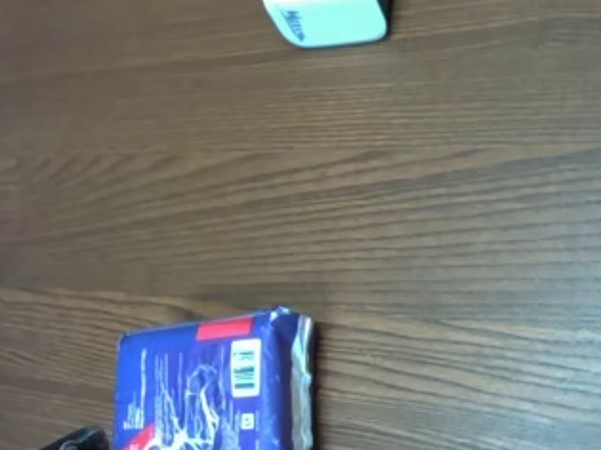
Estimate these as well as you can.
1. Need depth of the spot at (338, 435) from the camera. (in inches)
It's about 15.6 inches away.
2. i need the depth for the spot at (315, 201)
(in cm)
I'd estimate 46.2 centimeters.
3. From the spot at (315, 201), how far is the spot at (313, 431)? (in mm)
It comes to 163 millimeters.
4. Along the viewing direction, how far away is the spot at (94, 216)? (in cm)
About 56.2 centimeters from the camera.
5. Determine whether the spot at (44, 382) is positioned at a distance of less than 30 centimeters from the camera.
no
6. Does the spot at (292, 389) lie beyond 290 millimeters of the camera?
yes
